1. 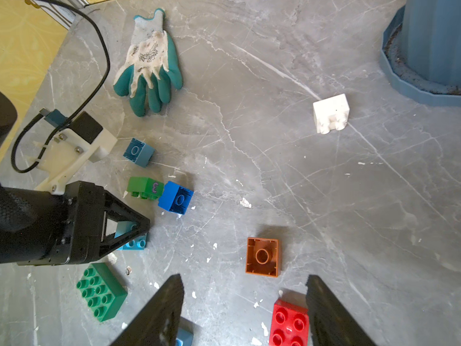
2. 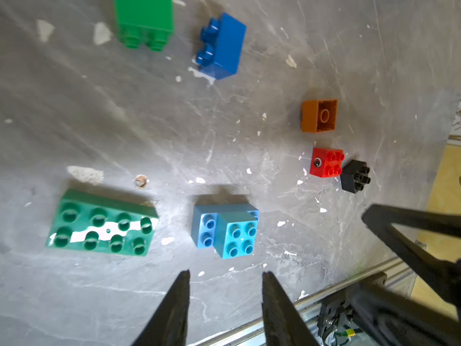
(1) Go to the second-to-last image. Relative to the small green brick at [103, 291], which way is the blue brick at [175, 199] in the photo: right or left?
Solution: right
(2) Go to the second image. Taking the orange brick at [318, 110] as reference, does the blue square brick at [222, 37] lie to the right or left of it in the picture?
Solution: left
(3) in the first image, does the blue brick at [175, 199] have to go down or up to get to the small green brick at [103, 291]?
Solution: down
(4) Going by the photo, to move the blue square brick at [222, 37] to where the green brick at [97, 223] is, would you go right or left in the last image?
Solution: left
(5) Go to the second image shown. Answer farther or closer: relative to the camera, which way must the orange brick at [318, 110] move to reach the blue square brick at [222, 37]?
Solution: closer
